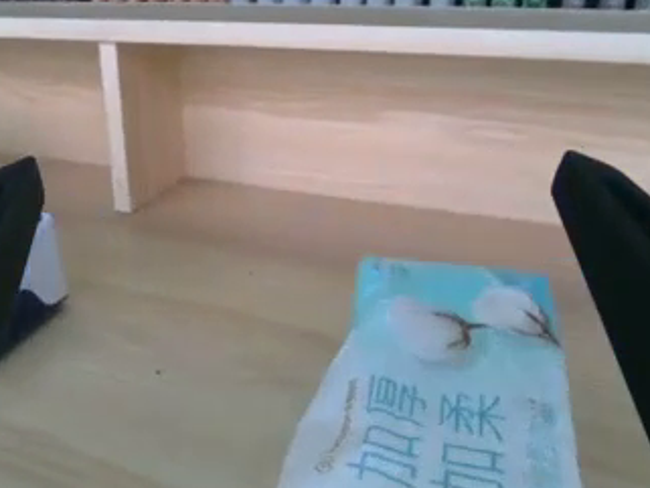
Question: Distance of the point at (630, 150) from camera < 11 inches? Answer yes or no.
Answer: no

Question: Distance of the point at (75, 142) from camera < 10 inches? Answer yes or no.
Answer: no

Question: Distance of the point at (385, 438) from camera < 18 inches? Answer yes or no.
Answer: yes

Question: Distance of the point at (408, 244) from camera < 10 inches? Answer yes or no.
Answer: no

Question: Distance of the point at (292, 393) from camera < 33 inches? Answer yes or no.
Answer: yes

